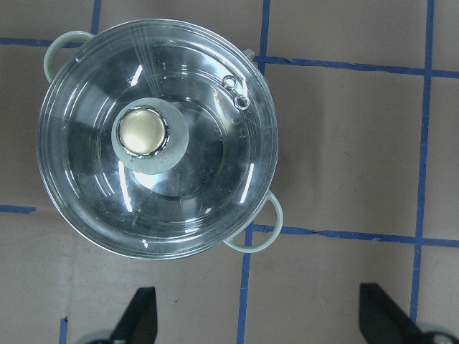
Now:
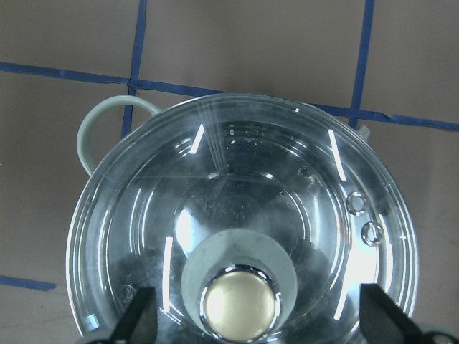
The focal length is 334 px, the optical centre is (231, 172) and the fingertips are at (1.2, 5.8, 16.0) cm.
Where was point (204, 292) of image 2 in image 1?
[120, 123]
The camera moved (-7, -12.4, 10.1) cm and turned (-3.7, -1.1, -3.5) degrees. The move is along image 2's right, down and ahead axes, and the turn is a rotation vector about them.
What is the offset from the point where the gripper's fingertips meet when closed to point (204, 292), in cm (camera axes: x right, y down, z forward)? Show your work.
Same point in image 1: (120, 123)
Lens distortion: small
Corrected for the turn = (120, 123) rotated by (3.7, 1.1, 3.5) degrees = (130, 95)
Parallax in y = 95 - 292 = -197 px
Pixels from centre = 95 - 172 = -77 px
Depth = (focal length * move down - pixels from centre * move ahead) / parallax = (334 * (-12.4) - (-77) * 10.1) / (-197) = (-4141.6 - (-777.7)) / (-197) = -3363.9 / (-197) = 17.1 cm
Right of the camera = (x - centre x) * depth / focal length = (204 - 231) * 17.1 / 334 = -1.4 cm
Down from the camera = (y - centre y) * depth / focal length = (292 - 172) * 17.1 / 334 = 6.1 cm
From the fingertips = (right, down, depth) - fingertips = (-1.4, 6.1, 17.1) - (1.2, 5.8, 16.0) = (-2.6, 0.3, 1.1) cm
Between the fingers? maybe
